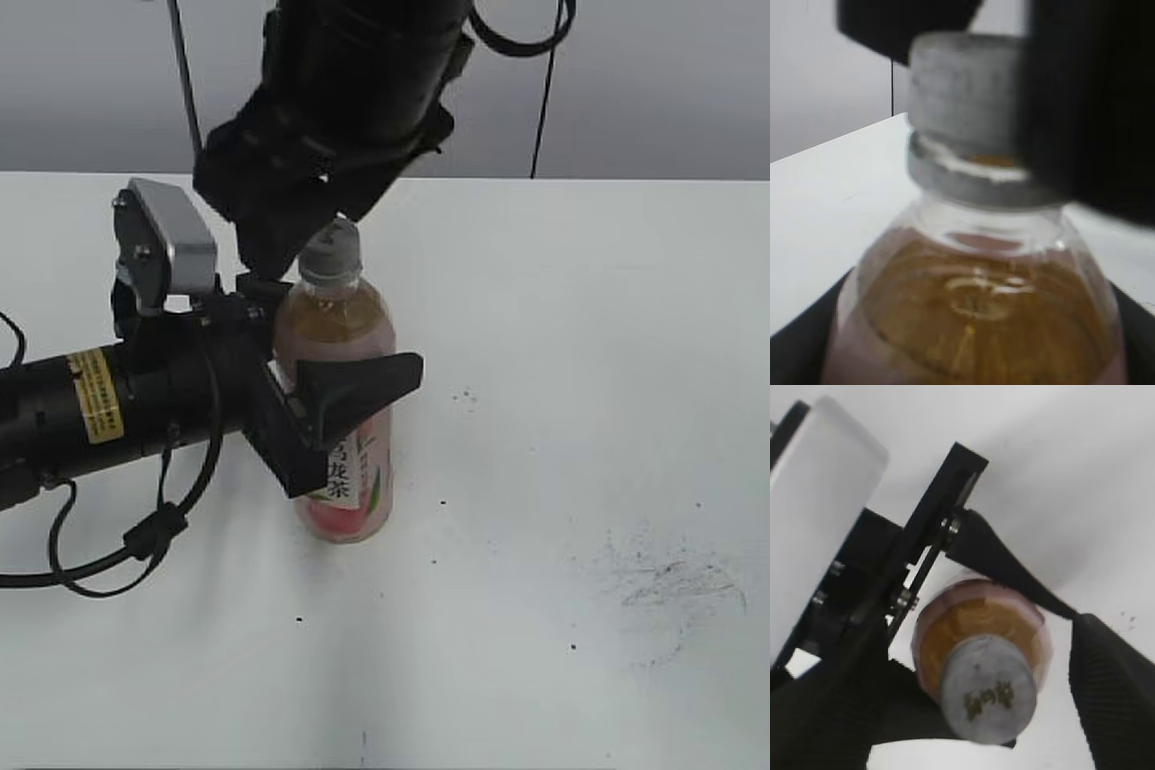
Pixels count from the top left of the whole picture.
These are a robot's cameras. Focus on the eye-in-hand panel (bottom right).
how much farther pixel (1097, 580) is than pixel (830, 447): 9.2 inches.
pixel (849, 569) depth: 5.6 inches.
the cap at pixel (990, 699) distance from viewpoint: 4.6 inches.
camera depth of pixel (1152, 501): 12.7 inches.
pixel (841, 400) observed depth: 12.9 inches.
